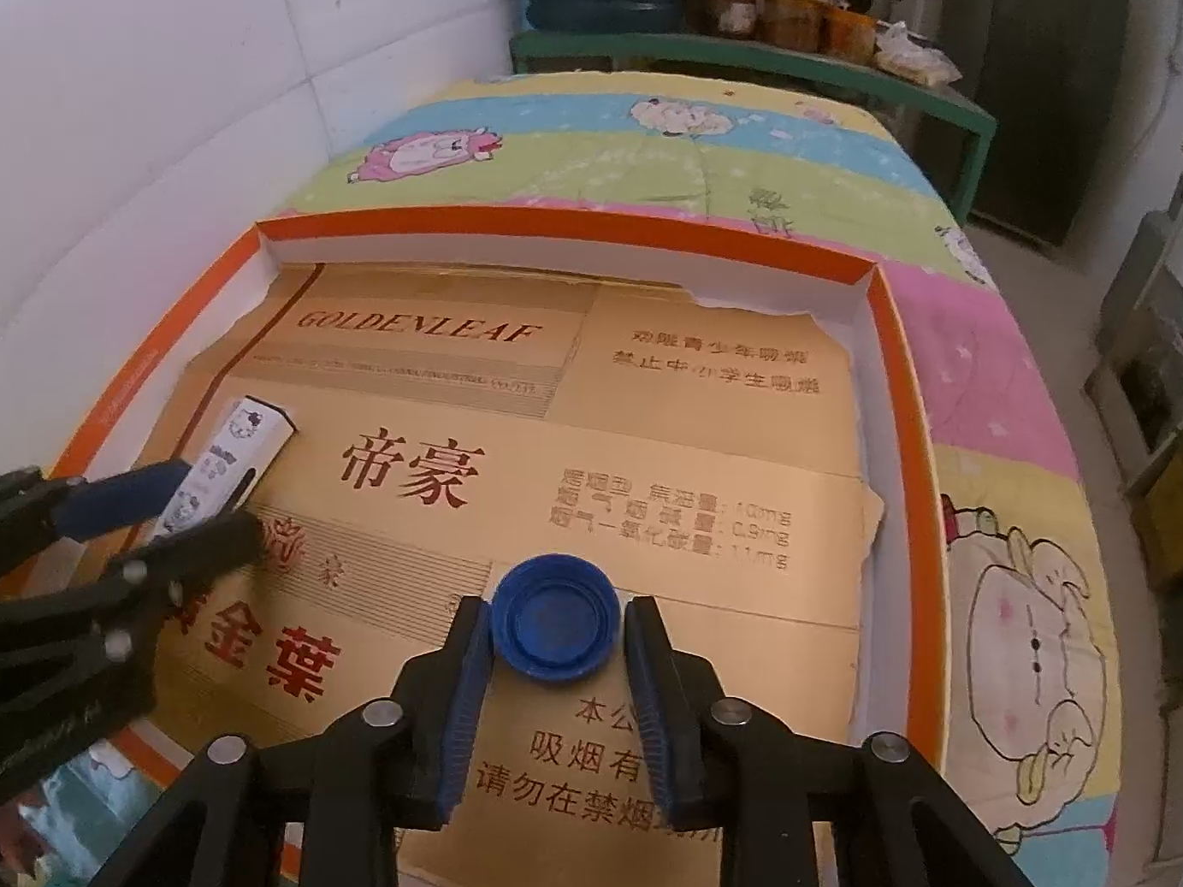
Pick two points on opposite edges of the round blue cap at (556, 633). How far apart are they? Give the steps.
Physical size: about 3.1 cm
Opposite edges: (556, 553), (556, 683)
Apparent size = 683 - 553 = 130 px
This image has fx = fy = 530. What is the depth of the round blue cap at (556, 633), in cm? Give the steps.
Depth = focal length * physical size / apparent size = 530 * 3.1 / 130 = 12.6 cm
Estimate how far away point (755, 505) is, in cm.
14.4
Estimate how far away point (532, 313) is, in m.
0.202
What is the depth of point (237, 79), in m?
0.248
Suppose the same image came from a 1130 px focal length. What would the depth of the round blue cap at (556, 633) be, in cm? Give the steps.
Depth = focal length * physical size / apparent size = 1130 * 3.1 / 130 = 26.9 cm
